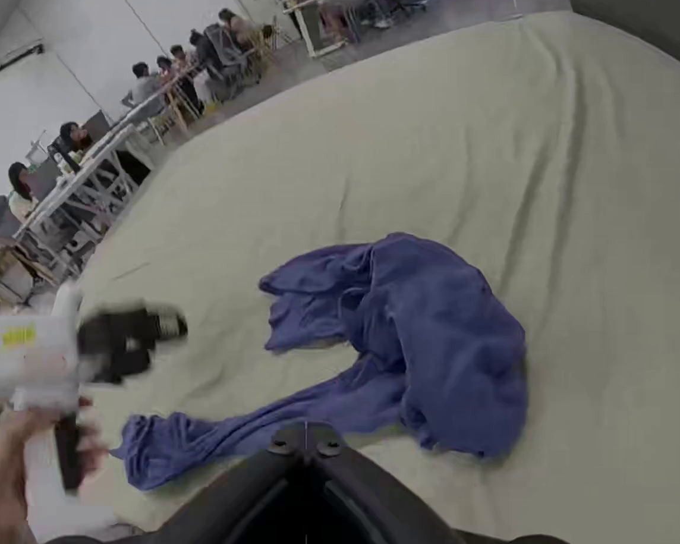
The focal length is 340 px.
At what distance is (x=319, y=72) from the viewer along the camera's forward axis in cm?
325.2

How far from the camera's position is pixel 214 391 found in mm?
415

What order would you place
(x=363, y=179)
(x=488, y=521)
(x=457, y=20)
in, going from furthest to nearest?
1. (x=457, y=20)
2. (x=363, y=179)
3. (x=488, y=521)

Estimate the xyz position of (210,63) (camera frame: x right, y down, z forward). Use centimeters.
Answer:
(-166.7, -282.6, 377.1)

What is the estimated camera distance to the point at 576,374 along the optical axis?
0.258 m

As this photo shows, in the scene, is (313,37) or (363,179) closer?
(363,179)

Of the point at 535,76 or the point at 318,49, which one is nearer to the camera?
the point at 535,76

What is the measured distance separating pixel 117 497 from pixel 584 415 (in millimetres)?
588

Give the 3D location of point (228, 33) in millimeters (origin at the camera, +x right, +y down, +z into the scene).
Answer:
(-1439, -3299, 3728)

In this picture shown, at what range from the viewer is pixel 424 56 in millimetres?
929

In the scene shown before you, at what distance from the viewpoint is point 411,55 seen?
3.246 ft

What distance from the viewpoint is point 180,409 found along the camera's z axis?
0.415 metres

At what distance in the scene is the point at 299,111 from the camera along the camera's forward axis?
3.323 ft

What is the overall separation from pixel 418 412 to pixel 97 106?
9.646 m

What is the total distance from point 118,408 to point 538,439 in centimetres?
60.8

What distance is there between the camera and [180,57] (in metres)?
4.656

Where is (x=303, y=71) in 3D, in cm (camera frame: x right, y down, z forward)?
(-39.2, -244.7, 364.1)

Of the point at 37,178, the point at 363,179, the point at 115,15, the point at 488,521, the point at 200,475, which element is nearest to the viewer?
the point at 488,521

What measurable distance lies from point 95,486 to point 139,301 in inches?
16.11

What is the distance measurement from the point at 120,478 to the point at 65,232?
273.8cm

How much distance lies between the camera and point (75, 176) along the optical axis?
1170mm

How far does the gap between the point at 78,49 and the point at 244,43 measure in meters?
5.094

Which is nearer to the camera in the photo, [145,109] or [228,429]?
[228,429]
